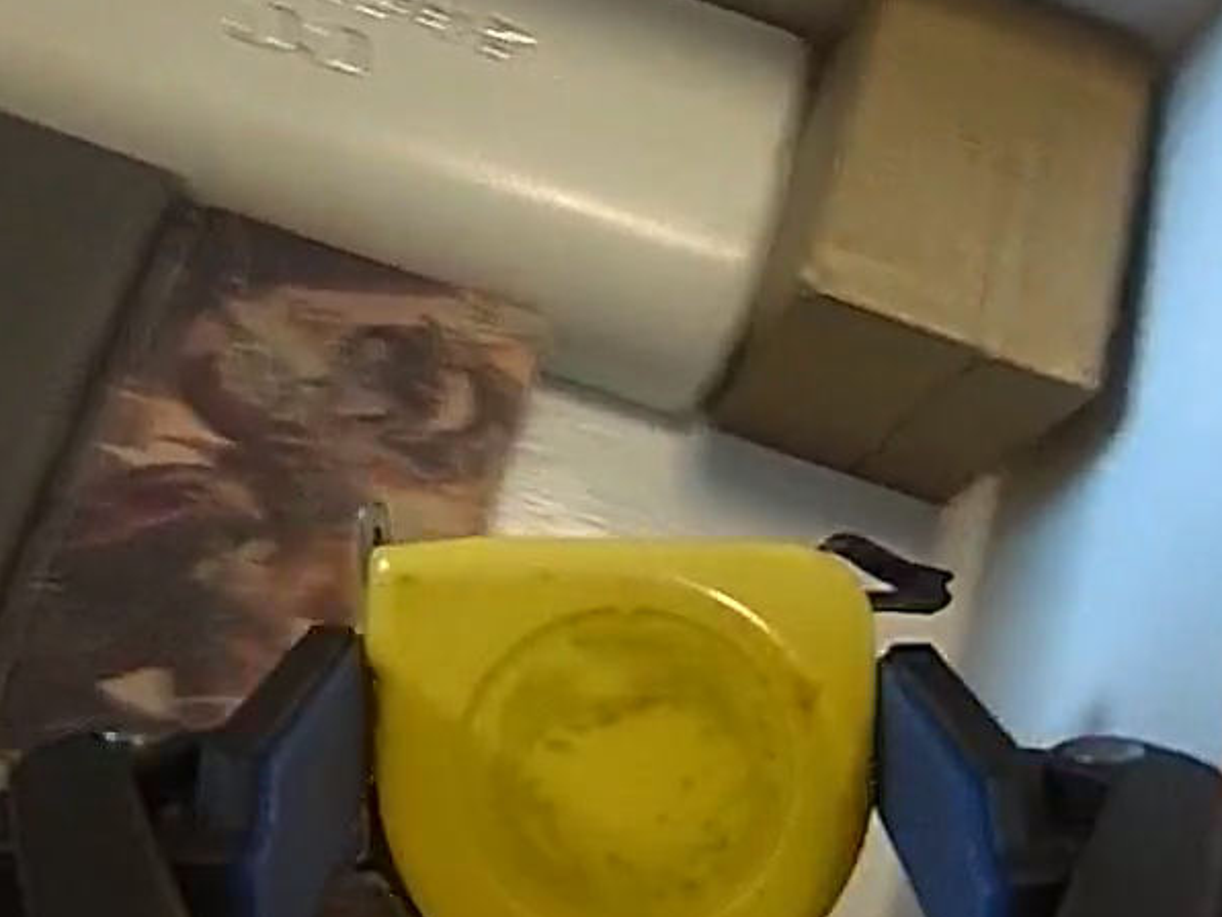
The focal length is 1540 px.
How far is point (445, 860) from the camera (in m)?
0.132
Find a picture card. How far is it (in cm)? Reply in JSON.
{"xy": [281, 444], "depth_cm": 20.8}
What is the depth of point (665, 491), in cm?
23.7
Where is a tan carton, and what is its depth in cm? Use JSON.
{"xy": [960, 218], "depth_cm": 20.2}
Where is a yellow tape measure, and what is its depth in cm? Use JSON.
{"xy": [622, 807], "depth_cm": 13.4}
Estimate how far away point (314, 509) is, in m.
0.205
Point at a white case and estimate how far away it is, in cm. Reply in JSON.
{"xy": [322, 56], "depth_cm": 22.7}
